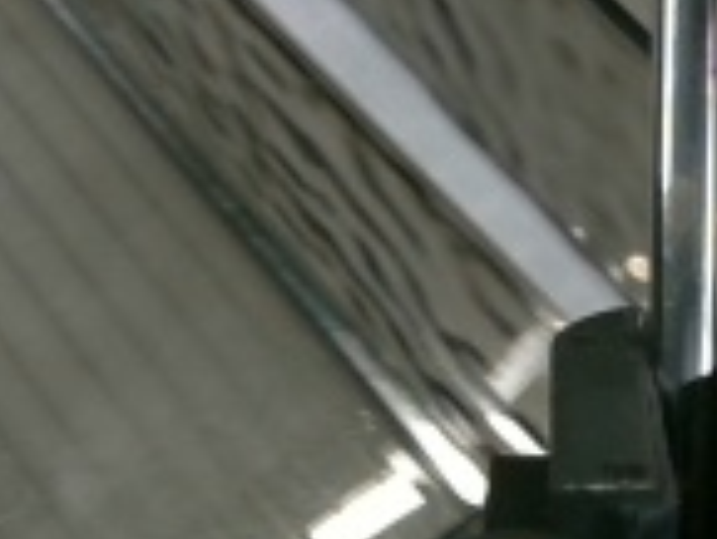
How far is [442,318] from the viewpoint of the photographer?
17.9cm

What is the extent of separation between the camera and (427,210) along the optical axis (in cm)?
15.8

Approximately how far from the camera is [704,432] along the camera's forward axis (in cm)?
9.1

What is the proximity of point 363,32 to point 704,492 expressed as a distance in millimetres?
197

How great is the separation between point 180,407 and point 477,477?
0.061 m

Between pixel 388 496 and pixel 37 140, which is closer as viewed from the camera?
pixel 388 496

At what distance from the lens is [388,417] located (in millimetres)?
220

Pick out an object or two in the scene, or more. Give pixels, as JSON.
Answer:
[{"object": "rod", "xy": [679, 27]}]

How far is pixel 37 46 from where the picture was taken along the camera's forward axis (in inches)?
10.58

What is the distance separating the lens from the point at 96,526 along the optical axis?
0.213m

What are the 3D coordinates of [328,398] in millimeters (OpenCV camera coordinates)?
(-5, 26, 223)

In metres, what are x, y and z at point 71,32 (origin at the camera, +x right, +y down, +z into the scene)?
(-0.064, -0.055, 0.270)

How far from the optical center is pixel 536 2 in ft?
0.620

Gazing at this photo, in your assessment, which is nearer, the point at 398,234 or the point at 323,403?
the point at 398,234

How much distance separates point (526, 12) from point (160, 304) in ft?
0.321

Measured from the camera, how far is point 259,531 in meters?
0.210

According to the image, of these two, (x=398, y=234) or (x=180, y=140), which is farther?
(x=180, y=140)

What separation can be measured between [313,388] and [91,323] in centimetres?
4.8
